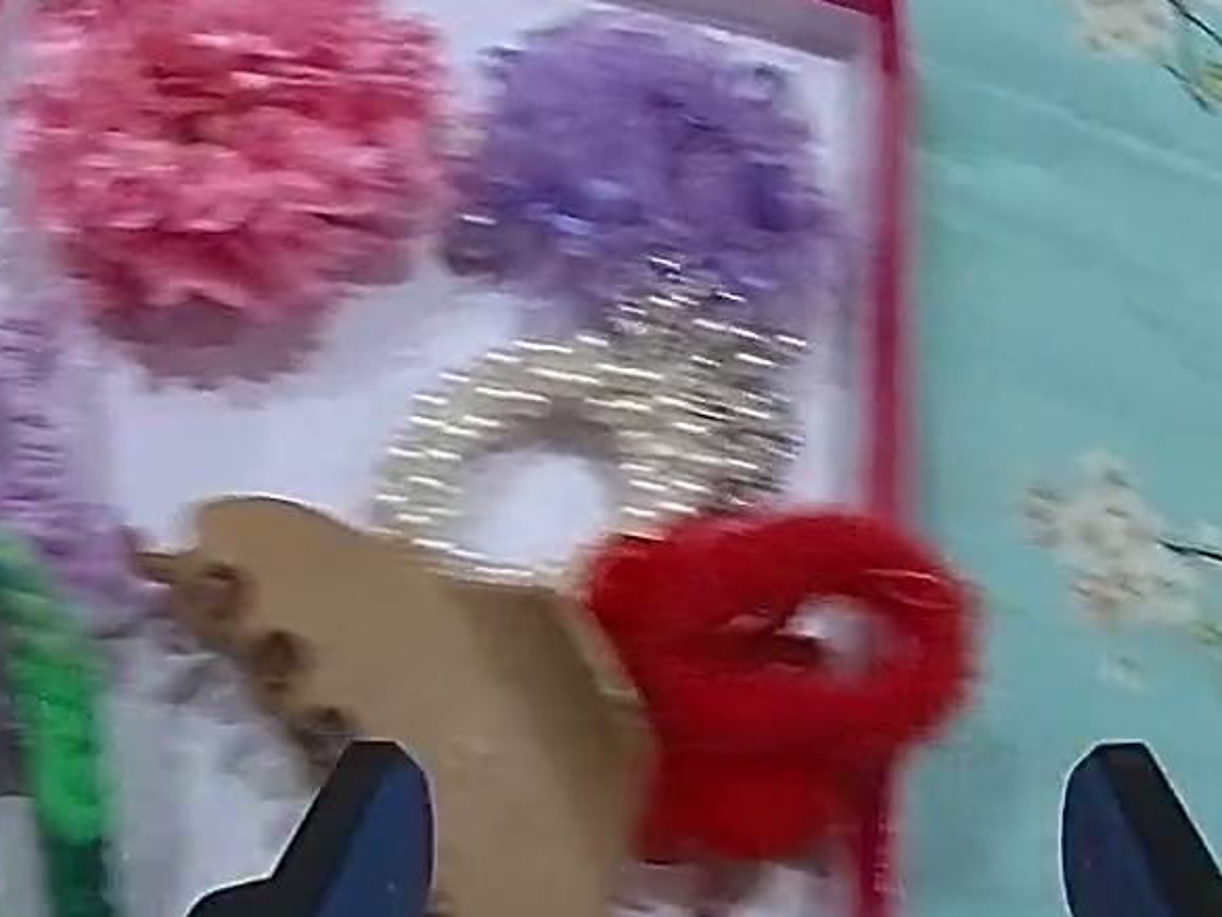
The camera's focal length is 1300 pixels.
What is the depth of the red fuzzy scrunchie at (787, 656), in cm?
20.5
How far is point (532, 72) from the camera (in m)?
0.257
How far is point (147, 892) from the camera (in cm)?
18.4
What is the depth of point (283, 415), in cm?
23.6
